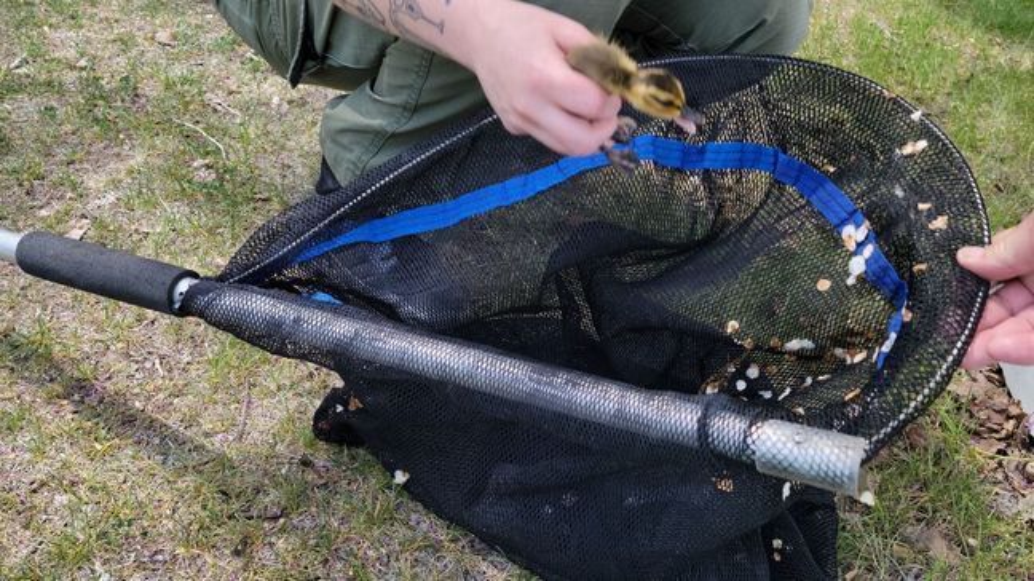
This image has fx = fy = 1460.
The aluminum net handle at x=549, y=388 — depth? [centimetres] Seen from the camera, the aluminum net handle at x=549, y=388 lies at a depth of 100.5 centimetres.
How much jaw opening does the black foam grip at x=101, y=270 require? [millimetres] The width across the black foam grip at x=101, y=270 works out to 36 millimetres.
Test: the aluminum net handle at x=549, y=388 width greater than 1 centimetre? Yes
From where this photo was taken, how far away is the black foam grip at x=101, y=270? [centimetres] In camera coordinates, the black foam grip at x=101, y=270 has a depth of 112.3 centimetres.
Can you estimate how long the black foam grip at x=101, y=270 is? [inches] Physically, the black foam grip at x=101, y=270 is about 5.5 inches in length.
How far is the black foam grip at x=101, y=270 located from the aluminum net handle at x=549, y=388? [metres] A string stretched from the black foam grip at x=101, y=270 to the aluminum net handle at x=549, y=388 would measure 0.372 metres.
